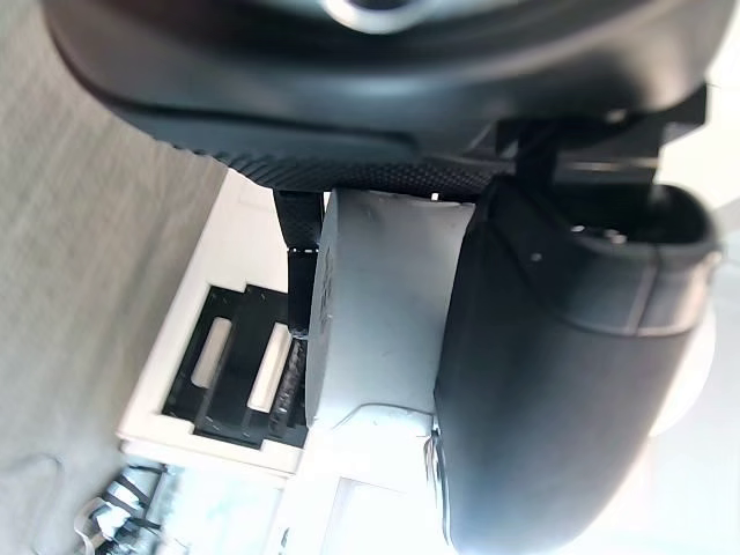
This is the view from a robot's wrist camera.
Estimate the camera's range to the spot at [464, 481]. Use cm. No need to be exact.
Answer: 7 centimeters from the camera.
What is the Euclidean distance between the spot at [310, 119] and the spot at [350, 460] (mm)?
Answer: Looks like 81 millimeters.
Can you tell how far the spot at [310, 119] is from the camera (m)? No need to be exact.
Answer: It's about 0.05 meters away.
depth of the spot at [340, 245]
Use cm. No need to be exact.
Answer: Maybe 8 centimeters.
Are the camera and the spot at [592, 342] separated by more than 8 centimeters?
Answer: no
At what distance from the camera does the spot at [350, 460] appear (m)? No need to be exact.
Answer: Close to 0.09 meters.
